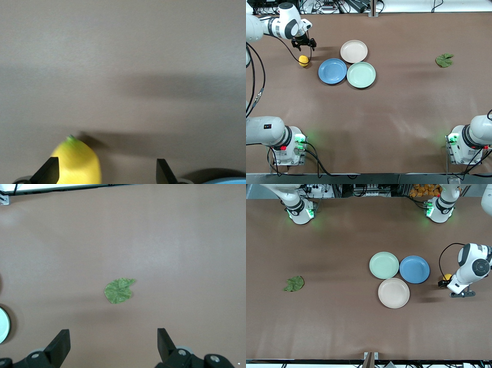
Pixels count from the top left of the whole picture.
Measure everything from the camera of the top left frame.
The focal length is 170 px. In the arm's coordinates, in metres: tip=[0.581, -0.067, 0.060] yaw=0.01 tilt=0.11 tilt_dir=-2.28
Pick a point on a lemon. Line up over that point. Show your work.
Lemon: at (76, 174)
Spot straight below the gripper: (114, 141)
Error right in the picture ≈ -0.039 m
Error up in the picture ≈ -0.021 m
Picture right, in the arm's axes = (cos(yaw), sin(yaw)) = (cos(0.01), sin(0.01)) = (1.000, 0.010)
Picture up, in the arm's axes = (-sin(yaw), cos(yaw)) = (-0.010, 1.000)
Move = error right * picture right + error up * picture up = -0.039 * (1.000, 0.010) + (-0.021) * (-0.010, 1.000) = (-0.039, -0.021) m
Goal = tip + move = (0.581, -0.067) + (-0.039, -0.021) = (0.542, -0.088) m
Length of the move = sqrt((-0.039)^2 + (-0.021)^2) = 0.044 m
Already lined up (within 0.02 m)? 0.044 >= 0.02, so no
